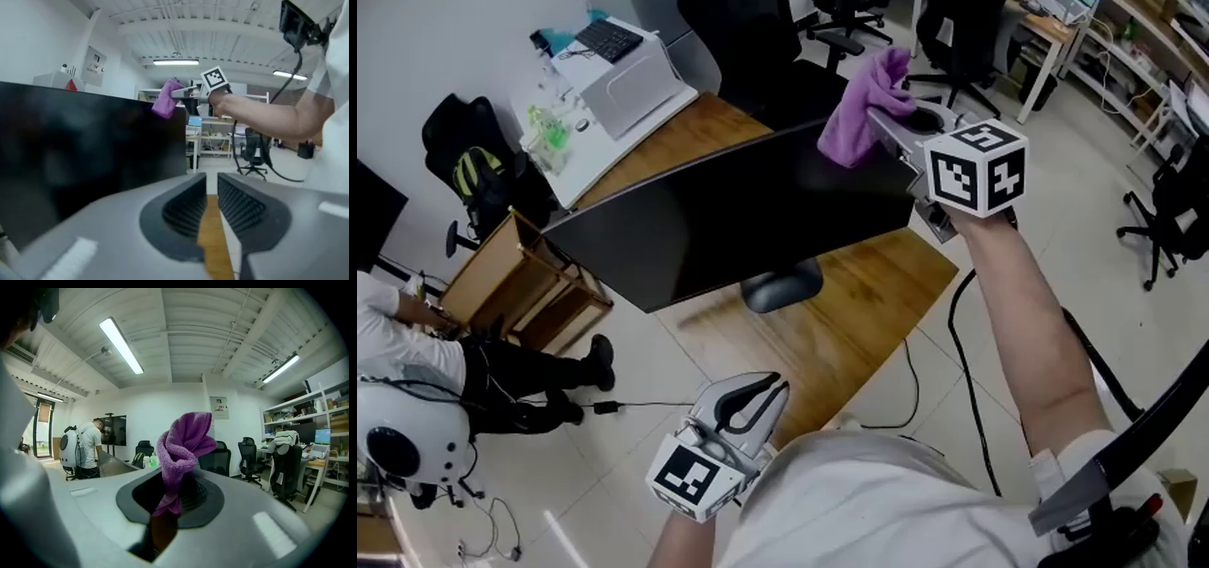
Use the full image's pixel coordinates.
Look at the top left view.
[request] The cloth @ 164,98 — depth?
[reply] Around 0.38 meters.
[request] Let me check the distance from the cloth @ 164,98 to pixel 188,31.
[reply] Around 2.32 meters.
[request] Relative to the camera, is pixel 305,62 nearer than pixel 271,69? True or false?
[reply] True.
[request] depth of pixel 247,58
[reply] Around 2.15 meters.
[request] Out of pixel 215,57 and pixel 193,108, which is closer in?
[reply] Pixel 193,108.
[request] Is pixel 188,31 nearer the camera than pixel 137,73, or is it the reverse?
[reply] Pixel 188,31.
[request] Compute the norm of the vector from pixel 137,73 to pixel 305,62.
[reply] Around 4.63 meters.
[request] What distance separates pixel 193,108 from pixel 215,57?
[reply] Around 3.06 meters.
